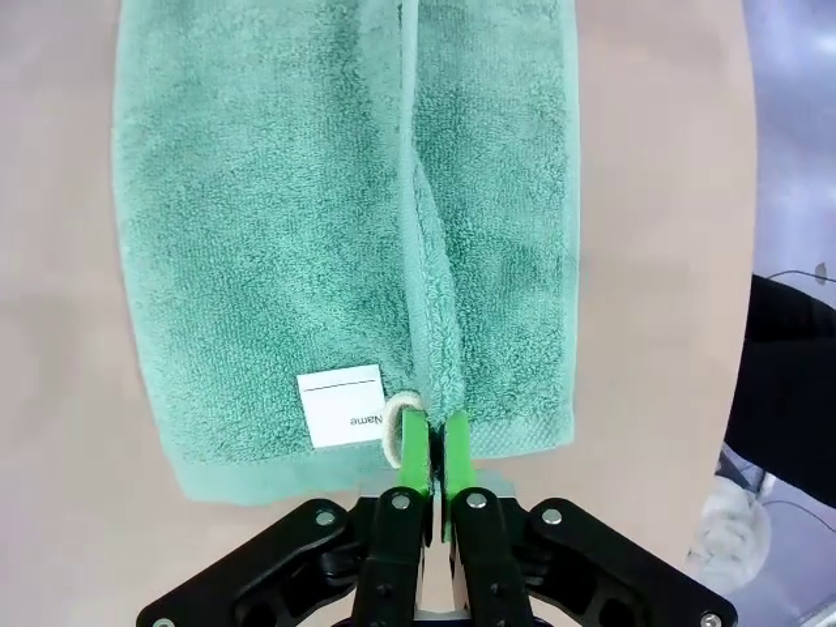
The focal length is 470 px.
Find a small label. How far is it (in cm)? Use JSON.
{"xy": [341, 399], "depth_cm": 19.6}
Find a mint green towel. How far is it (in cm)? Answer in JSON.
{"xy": [346, 173], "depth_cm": 17.5}
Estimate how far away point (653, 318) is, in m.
0.206
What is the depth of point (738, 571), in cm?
78.2
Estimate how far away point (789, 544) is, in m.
1.533
